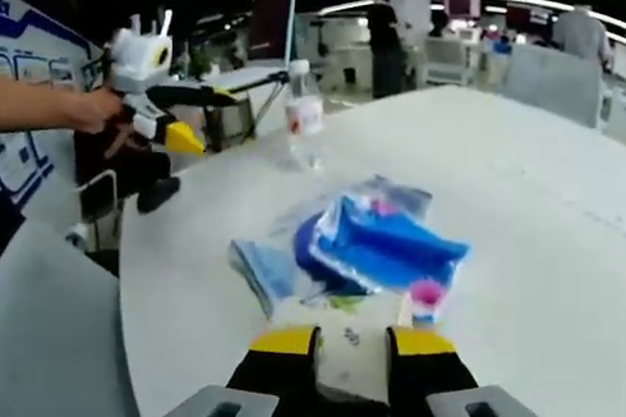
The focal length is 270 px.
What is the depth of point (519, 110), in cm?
70.1
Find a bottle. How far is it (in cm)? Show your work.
Pixel: (303, 108)
Opposite edges: (286, 114), (322, 114)
Size in the image = 322 - 286 = 36 px
Physical size ~ 5.5 cm
Depth = focal length * physical size / size in the image = 270 * 5.5 / 36 = 41.2 cm
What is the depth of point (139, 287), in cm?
25.0
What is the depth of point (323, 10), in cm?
420.7
